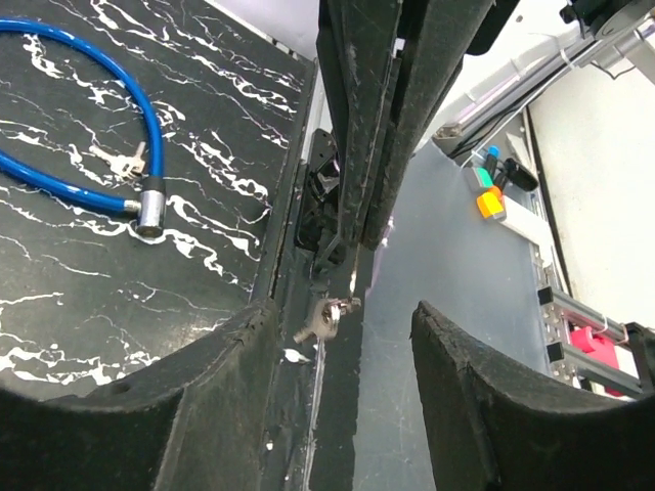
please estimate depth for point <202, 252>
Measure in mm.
around 456 mm
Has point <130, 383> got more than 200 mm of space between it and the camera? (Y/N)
N
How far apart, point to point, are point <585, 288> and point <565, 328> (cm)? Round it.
around 189 cm
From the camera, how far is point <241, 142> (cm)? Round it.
around 55 cm
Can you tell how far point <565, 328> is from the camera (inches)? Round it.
around 31 in
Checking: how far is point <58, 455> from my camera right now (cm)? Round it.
around 4 cm
